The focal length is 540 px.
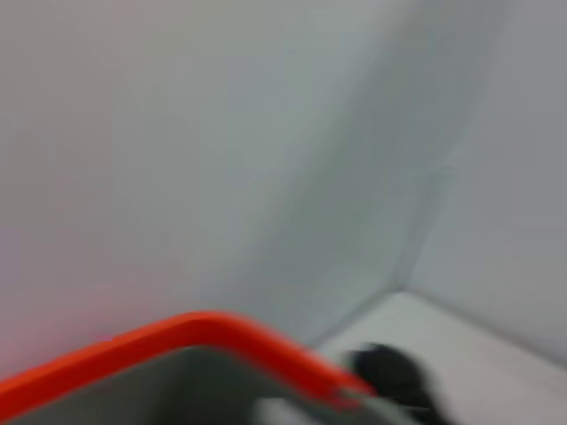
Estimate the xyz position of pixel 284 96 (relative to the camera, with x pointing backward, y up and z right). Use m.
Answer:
(-0.433, 0.092, 0.001)

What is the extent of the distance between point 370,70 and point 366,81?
0.034 feet

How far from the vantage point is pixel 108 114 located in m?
0.307

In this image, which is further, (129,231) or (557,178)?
(557,178)

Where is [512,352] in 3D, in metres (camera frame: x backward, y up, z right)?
(-0.780, -0.198, 0.324)

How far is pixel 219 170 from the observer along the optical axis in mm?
402

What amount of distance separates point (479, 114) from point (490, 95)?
0.095 ft

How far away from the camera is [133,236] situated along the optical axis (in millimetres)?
356

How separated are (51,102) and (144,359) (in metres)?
0.175

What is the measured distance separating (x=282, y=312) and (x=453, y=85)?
0.358 m

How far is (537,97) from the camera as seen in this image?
2.418 ft

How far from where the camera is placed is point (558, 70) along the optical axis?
0.717m

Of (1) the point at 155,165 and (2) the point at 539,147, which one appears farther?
(2) the point at 539,147

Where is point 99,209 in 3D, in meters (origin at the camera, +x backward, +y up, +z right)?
(-0.326, 0.002, -0.110)

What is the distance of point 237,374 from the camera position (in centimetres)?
39.3

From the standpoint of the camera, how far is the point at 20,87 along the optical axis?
261 millimetres

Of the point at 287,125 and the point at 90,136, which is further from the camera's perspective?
the point at 287,125

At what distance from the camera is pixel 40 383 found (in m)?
0.301

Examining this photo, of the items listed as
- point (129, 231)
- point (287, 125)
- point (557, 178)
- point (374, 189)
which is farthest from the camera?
point (557, 178)

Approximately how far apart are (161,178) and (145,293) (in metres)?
0.089

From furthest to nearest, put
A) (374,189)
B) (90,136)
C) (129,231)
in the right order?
(374,189) → (129,231) → (90,136)

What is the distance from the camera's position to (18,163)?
0.900 ft

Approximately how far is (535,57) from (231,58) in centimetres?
51.8
